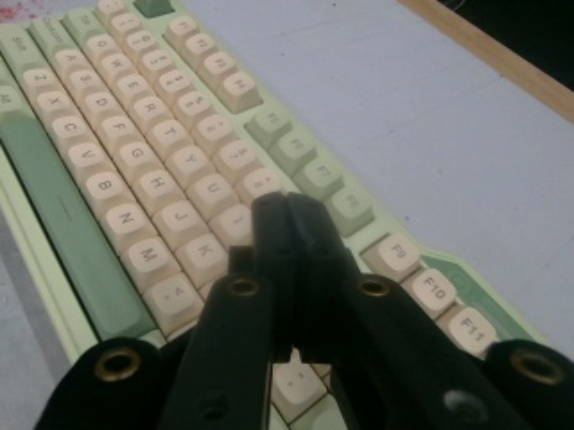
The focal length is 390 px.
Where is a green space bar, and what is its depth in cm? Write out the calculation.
Pixel: (117, 312)
Edges: (49, 234), (90, 212)
Span in the image = sqrt((90 - 49)^2 + (234 - 212)^2) = 47 px
Physical span ≈ 1.7 cm
Depth = focal length * physical span / span in the image = 390 * 1.7 / 47 = 14.1 cm
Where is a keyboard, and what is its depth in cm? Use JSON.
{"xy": [133, 133], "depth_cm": 18.0}
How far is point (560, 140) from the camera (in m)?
0.289
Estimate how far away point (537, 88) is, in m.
0.355
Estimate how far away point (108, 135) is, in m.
0.176
